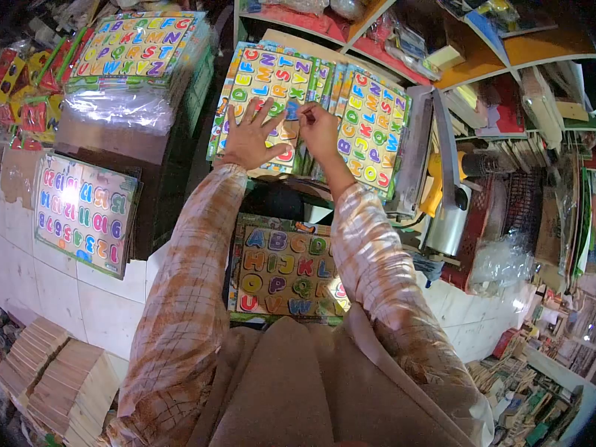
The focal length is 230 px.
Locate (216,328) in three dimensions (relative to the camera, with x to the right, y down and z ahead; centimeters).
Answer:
(-8.8, 11.3, 21.8)

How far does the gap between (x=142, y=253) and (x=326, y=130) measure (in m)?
0.486

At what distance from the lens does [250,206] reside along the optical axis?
0.501 m

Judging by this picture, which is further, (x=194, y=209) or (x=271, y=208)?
(x=271, y=208)

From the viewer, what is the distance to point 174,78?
1.089 ft

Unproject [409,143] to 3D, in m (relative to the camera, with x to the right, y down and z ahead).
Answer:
(0.288, -0.207, 0.517)

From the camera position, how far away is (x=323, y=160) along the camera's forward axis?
385 mm

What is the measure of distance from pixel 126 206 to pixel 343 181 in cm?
39.8

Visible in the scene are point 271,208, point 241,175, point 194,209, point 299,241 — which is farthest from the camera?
point 271,208

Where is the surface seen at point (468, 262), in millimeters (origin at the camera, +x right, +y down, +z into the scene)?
(731, 167, 773)

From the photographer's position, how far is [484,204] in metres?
0.756

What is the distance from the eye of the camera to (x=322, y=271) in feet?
1.458

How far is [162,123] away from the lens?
379 millimetres

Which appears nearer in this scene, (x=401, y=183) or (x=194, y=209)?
(x=194, y=209)

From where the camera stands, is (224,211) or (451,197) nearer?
(224,211)

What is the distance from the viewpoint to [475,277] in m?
0.720

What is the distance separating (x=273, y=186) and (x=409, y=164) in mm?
341

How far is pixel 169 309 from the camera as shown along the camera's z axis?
0.185m

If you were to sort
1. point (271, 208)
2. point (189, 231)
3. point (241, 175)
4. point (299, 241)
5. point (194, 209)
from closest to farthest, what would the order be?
point (189, 231) → point (194, 209) → point (241, 175) → point (299, 241) → point (271, 208)

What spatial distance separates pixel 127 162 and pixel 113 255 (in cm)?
21.2

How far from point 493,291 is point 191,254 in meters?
1.319

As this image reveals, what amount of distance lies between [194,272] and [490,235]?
106.7 centimetres

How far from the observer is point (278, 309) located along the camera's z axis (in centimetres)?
42.3
